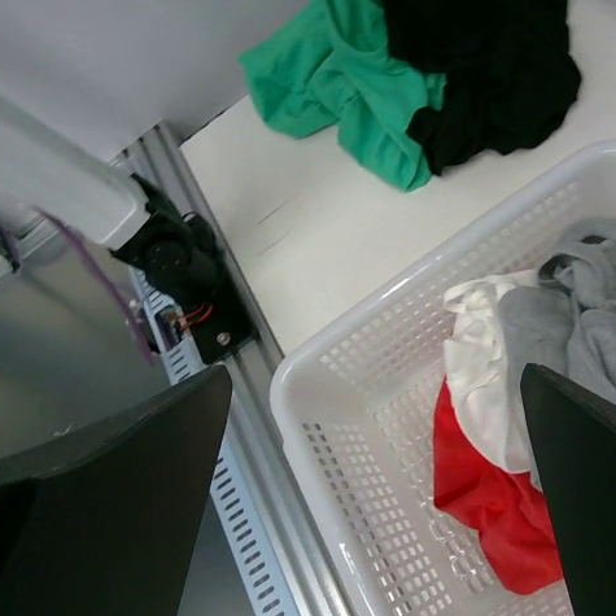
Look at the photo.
> In the picture, would the red garment at (494,502) be moved right or left to get to the white basket at (353,396)?
left
> In the wrist camera image, does the white cloth at (490,422) need to be moved right or left to be at the white basket at (353,396)?
left
> To get the white basket at (353,396) to the red garment at (494,502), which way does it have to go in the frame: down or up?
down
